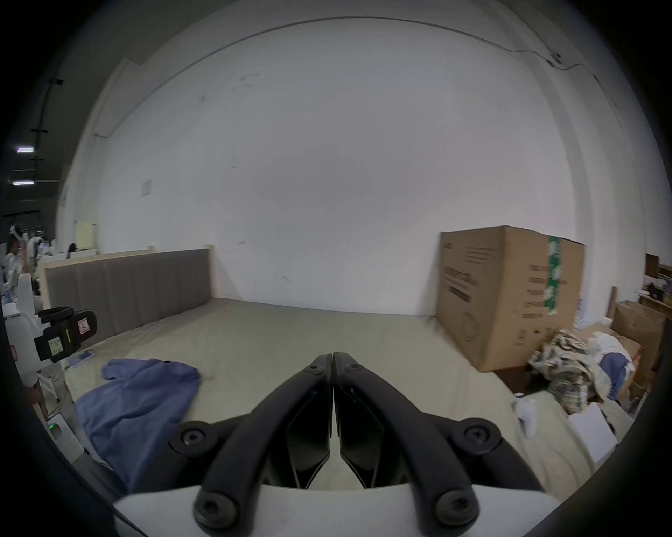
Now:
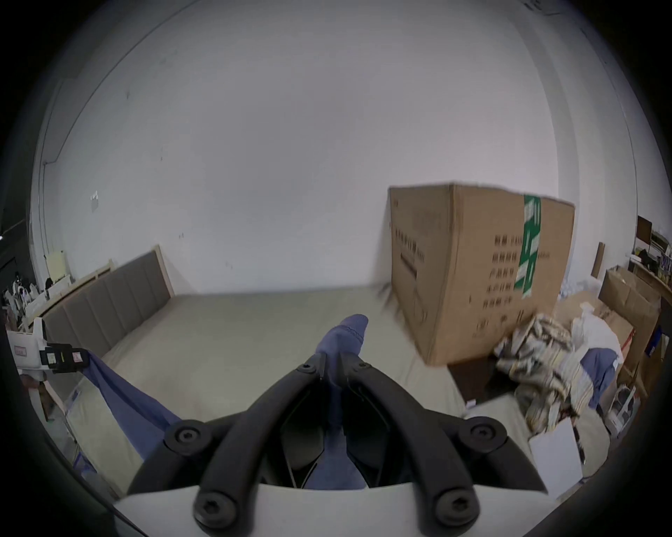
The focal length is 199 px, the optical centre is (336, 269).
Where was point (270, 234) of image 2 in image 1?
[334, 258]
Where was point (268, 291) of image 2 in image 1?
[320, 310]
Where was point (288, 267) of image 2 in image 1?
[345, 290]
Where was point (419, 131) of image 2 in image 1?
[467, 187]
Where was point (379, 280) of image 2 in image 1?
[425, 312]
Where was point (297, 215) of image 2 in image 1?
[362, 245]
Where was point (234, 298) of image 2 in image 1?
[286, 311]
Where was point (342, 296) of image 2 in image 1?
[393, 322]
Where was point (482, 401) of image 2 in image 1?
[526, 394]
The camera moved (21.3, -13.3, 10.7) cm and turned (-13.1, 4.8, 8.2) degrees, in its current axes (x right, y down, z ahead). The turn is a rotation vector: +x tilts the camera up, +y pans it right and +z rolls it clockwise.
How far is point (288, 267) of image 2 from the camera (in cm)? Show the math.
In image 1: (345, 290)
Lens distortion: small
Corrected for the turn = (345, 290) rotated by (13.1, -4.8, -8.2) degrees = (328, 244)
Shift in x = 328 - 288 = 40 px
Pixels from centre = 328 - 336 = -8 px
Depth = (focal length * move right - pixels from centre * move ahead) / shift = (199 * 21.3 - (-8) * 10.7) / 40 = (4238.7 - (-85.6)) / 40 = 4324.3 / 40 = 108.1 cm
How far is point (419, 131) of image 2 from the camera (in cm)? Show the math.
In image 1: (467, 187)
Lens distortion: too large to triangulate
Depth by eye ≈ 77.1 cm
